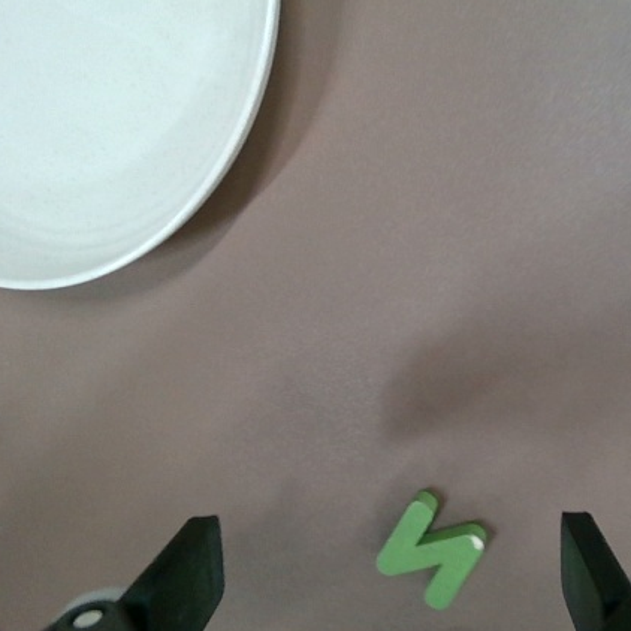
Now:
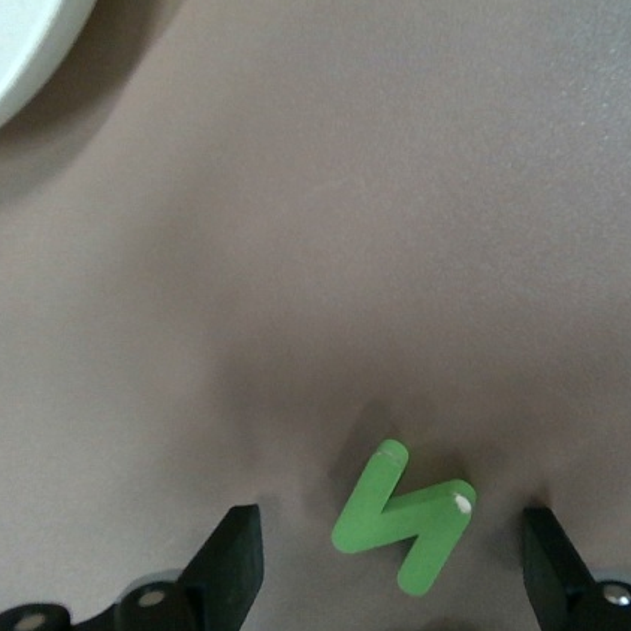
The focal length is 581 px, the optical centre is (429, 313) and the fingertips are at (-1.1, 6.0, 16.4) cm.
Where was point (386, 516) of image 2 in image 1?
[419, 548]
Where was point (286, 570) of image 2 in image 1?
[336, 587]
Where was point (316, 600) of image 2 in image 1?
[358, 611]
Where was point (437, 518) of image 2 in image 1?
[457, 551]
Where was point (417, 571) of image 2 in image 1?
[440, 591]
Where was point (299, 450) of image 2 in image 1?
[355, 496]
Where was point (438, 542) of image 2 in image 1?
[457, 569]
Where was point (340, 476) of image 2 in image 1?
[386, 517]
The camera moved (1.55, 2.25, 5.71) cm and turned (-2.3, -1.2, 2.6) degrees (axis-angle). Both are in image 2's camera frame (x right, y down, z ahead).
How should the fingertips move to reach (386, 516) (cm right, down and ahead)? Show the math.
Same point in image 1: (419, 548)
Lens distortion: small
Corrected for the turn = (419, 548) rotated by (2.3, 1.2, -2.6) degrees = (441, 521)
Parallax in x = 441 - 386 = 55 px
Pixels from centre = 441 - 429 = 12 px
Depth = (focal length · move right - pixels from centre · move ahead) / parallax = (581 · 1.55 - 12 · 5.71) / 55 = (900.55 - 68.52) / 55 = 832.03 / 55 = 15.1 cm
Right of the camera = (x - centre x) · depth / focal length = (386 - 429) · 15.1 / 581 = -1.1 cm
Down from the camera = (y - centre y) · depth / focal length = (516 - 313) · 15.1 / 581 = 5.3 cm
Offset = (right, down, depth) - fingertips = (-1.1, 5.3, 15.1) - (-1.1, 6.0, 16.4) = (0.0, -0.7, -1.3) cm
If I closed now, would that point be between the fingertips? yes
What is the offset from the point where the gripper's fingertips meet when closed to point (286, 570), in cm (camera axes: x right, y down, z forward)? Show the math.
Same point in image 1: (336, 587)
Lens distortion: small
Corrected for the turn = (336, 587) rotated by (2.3, 1.2, -2.6) degrees = (362, 562)
Parallax in x = 362 - 286 = 76 px
Pixels from centre = 362 - 429 = -67 px
Depth = (focal length · move right - pixels from centre · move ahead) / parallax = (581 · 1.55 - (-67) · 5.71) / 76 = (900.55 - (-382.57)) / 76 = 1283.12 / 76 = 16.9 cm
Right of the camera = (x - centre x) · depth / focal length = (286 - 429) · 16.9 / 581 = -4.2 cm
Down from the camera = (y - centre y) · depth / focal length = (570 - 313) · 16.9 / 581 = 7.5 cm
Offset = (right, down, depth) - fingertips = (-4.2, 7.5, 16.9) - (-1.1, 6.0, 16.4) = (-3.1, 1.5, 0.5) cm
If I closed now, would that point be between the fingertips? maybe
